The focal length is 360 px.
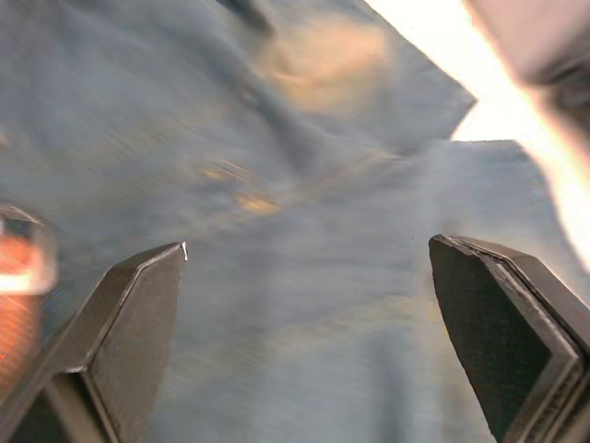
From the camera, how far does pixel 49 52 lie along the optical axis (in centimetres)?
22.9

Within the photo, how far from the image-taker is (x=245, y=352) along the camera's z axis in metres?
0.18

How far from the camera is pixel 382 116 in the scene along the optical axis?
325mm

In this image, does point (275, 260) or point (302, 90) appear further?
point (302, 90)

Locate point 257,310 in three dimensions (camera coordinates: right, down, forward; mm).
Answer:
(-20, 51, 199)

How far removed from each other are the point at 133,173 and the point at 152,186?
0.01 m

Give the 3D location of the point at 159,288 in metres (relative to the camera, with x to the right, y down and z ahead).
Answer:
(-0.032, 0.017, 0.085)

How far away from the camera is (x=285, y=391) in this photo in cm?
18.3

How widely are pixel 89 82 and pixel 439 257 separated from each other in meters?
0.24

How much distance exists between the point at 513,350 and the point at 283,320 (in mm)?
147

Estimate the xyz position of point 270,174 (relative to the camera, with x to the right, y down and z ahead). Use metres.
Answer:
(-0.016, -0.029, 0.249)

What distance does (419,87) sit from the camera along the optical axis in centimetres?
37.2

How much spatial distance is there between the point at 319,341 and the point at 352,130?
0.569ft

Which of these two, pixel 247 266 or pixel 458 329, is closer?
pixel 458 329

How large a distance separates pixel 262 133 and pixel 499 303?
0.713 feet

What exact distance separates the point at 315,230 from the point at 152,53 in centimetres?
17.0

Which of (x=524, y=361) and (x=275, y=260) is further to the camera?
(x=275, y=260)

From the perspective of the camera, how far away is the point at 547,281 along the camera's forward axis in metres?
0.07

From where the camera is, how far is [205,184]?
22.6 centimetres

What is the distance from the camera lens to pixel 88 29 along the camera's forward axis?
245 millimetres

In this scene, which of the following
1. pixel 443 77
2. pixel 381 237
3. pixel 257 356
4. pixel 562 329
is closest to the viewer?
pixel 562 329

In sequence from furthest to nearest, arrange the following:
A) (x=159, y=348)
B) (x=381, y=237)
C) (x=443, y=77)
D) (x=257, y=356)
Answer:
(x=443, y=77), (x=381, y=237), (x=257, y=356), (x=159, y=348)

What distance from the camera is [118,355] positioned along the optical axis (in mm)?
65
